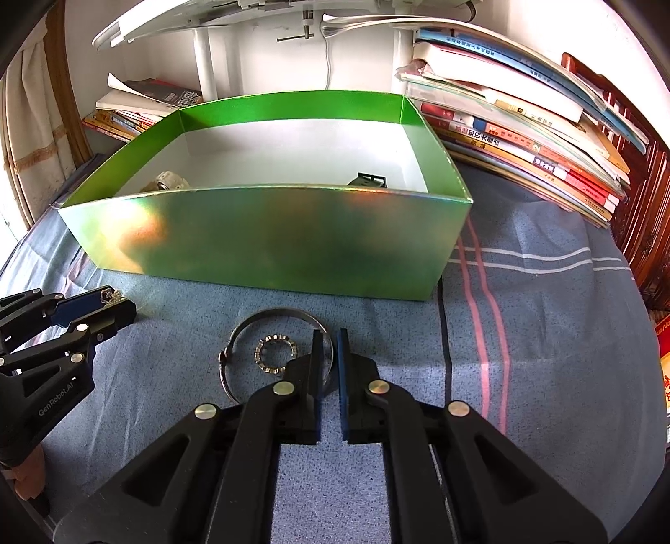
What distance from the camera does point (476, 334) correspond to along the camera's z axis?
12.6 cm

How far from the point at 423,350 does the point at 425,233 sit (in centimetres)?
6.2

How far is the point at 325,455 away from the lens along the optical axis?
3.72 inches

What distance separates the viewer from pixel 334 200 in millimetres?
97

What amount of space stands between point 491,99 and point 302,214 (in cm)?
21.2

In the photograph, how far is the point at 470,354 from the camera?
0.391 ft

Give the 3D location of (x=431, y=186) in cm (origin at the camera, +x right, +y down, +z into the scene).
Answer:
(6.2, -5.3, 14.5)

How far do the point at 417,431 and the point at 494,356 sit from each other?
9.0cm

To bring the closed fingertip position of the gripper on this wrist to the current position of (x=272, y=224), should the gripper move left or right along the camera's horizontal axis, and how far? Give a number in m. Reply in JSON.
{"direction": "left", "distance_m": 0.027}

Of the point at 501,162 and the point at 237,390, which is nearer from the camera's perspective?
the point at 237,390

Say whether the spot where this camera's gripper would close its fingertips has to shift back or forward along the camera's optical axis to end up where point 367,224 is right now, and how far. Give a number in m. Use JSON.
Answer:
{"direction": "back", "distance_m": 0.024}

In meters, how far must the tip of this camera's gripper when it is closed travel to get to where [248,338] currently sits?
0.047

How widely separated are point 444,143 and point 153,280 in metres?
0.294

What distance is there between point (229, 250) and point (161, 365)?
80 millimetres

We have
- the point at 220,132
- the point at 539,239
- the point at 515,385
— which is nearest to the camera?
the point at 515,385

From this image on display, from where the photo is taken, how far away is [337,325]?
13.8 cm

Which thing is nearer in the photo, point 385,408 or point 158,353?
point 385,408

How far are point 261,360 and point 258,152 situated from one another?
24.7cm

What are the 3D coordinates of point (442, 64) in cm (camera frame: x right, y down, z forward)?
(9.5, -17.8, 15.1)

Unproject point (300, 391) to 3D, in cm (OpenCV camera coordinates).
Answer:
(-1.0, 3.9, 7.8)

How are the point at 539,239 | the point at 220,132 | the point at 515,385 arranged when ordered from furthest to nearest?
1. the point at 220,132
2. the point at 539,239
3. the point at 515,385

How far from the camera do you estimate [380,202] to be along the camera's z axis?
0.095 metres

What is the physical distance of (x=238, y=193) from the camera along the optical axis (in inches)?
3.83

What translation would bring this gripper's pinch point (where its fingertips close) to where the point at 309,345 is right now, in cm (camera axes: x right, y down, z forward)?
(-1.2, 0.2, 0.2)

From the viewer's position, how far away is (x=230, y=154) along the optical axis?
27.7 centimetres

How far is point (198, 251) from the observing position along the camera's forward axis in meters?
0.129

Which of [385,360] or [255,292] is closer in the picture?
[385,360]
